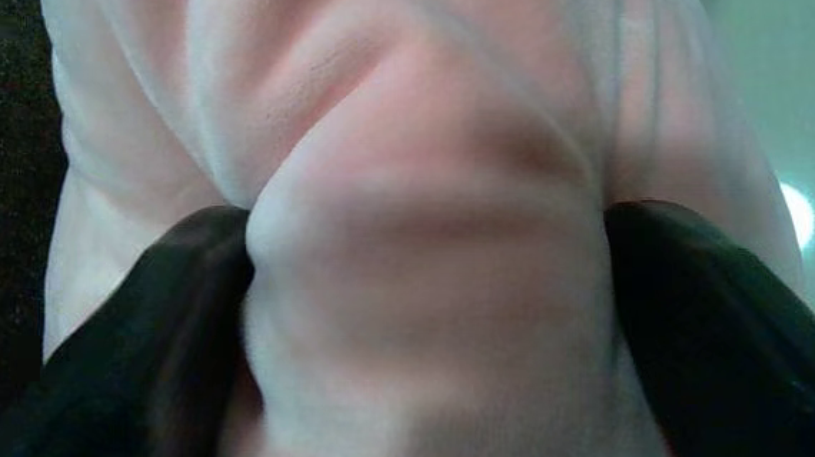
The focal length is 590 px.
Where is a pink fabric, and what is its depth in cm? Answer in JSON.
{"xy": [419, 69], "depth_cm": 7.3}
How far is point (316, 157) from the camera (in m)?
0.072
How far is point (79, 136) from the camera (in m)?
0.110
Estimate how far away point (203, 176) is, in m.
0.102
